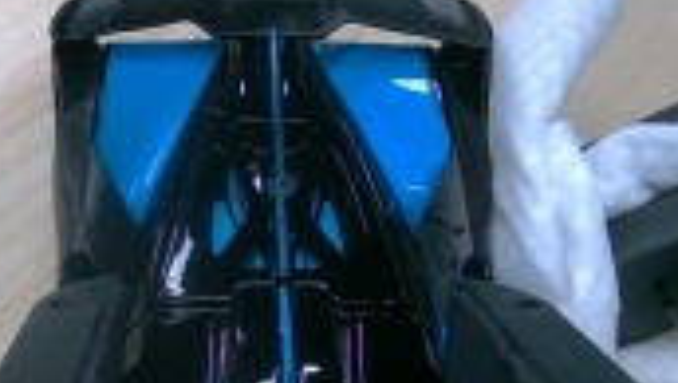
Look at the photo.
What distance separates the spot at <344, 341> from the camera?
9.6 cm
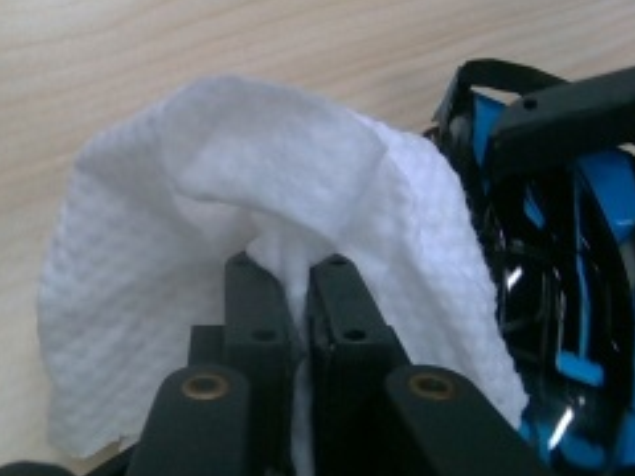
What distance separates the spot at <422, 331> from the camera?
9.2 cm
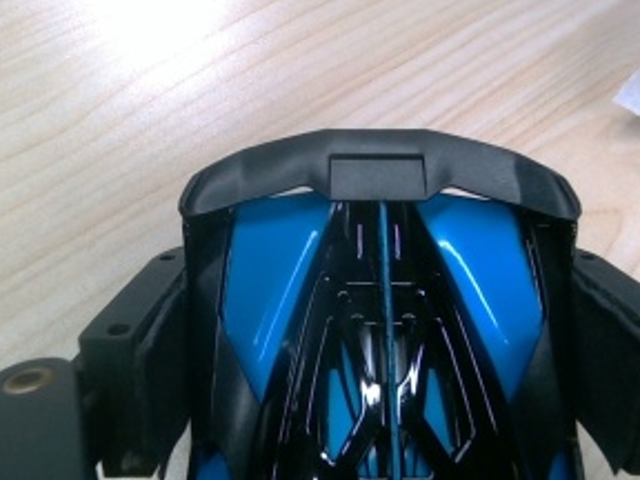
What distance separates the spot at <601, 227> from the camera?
13.3 cm
